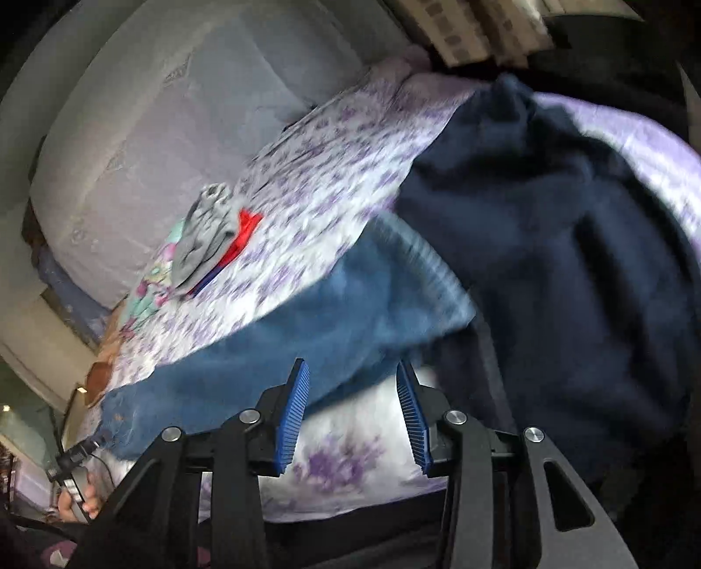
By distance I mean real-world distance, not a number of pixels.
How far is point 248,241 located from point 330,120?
0.471 meters

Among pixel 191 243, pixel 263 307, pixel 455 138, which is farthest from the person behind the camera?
pixel 191 243

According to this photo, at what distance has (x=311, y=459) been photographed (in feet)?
0.507

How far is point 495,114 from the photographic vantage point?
0.606ft

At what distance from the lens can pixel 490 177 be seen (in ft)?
0.579

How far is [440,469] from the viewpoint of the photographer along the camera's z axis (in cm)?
6.1

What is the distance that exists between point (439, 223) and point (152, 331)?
0.742 m

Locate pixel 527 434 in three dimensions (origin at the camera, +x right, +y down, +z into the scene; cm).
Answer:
(5.4, 4.1, 6.1)

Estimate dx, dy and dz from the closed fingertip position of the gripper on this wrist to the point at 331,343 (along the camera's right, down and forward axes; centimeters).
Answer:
(-1.4, -0.5, 5.4)

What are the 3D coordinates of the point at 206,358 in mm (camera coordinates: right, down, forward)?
(-159, 67, 260)

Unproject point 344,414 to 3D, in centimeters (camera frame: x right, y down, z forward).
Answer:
(-0.4, 7.3, 15.7)

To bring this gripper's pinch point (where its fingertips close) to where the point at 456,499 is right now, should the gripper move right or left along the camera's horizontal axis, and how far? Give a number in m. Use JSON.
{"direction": "right", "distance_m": 0.023}

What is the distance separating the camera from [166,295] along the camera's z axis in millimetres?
702

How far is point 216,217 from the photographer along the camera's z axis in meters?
0.499

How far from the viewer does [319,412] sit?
16.7 cm

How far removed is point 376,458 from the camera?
0.447ft

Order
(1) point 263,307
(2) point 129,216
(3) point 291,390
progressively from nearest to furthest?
(3) point 291,390, (1) point 263,307, (2) point 129,216

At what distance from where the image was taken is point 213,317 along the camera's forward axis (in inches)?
14.99

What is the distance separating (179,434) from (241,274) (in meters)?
0.398

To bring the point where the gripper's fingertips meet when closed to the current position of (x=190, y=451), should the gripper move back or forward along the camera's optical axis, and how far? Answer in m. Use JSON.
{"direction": "back", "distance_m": 0.069}

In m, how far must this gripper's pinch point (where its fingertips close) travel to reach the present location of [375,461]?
0.062

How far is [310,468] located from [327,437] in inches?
1.09

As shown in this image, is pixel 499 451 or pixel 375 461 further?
pixel 375 461

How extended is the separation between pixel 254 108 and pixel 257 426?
3.188ft

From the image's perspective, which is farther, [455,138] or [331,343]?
[455,138]

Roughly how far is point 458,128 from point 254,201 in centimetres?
68.9

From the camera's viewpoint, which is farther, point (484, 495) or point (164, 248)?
point (164, 248)
